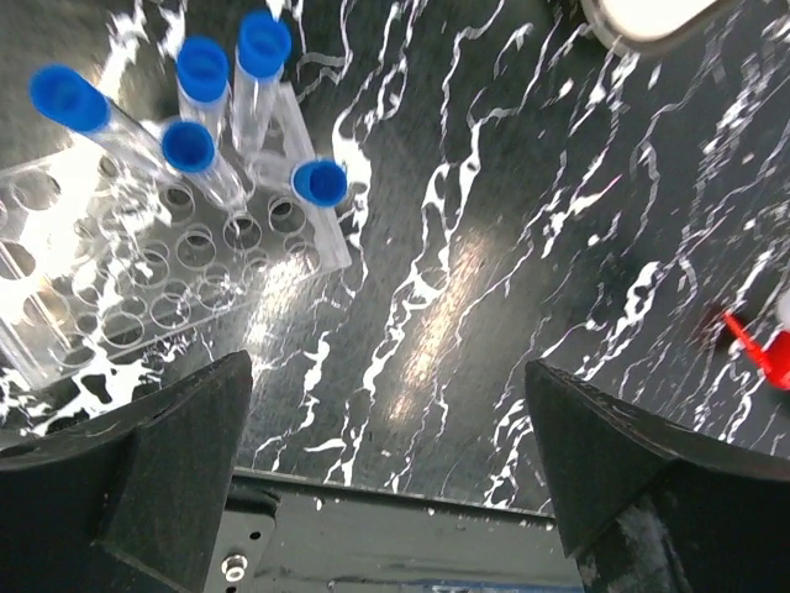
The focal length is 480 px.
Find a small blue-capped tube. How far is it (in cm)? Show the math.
Location: (201, 62)
Opposite edges: (178, 88), (228, 88)
Size in the image = 228 − 178 = 50 px
Actual size ≈ 1.3 cm
Distance from the camera = focal length × actual size / size in the image = 480 × 1.3 / 50 = 12.5 cm
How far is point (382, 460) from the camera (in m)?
0.295
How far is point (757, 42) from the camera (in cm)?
28.3
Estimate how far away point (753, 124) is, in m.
0.304
